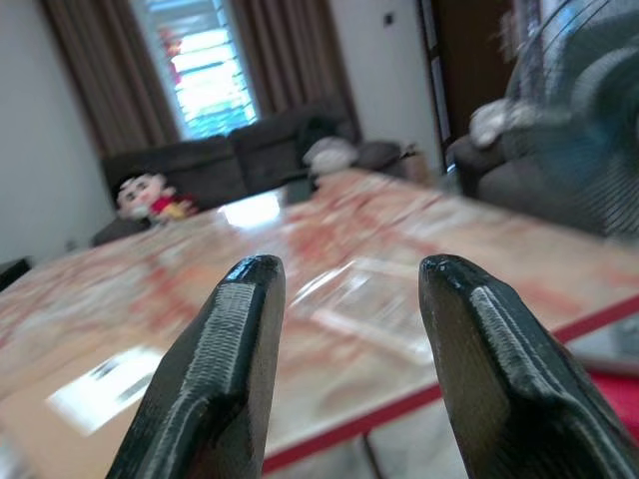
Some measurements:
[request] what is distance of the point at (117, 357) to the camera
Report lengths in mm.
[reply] Roughly 421mm
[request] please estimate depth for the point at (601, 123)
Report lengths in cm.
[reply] Roughly 50.4cm
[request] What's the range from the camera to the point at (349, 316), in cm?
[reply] Roughly 40.7cm
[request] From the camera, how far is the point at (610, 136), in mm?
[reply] Roughly 507mm
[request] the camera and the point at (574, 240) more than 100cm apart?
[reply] No
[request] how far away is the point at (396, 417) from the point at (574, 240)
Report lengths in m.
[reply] Roughly 0.297m
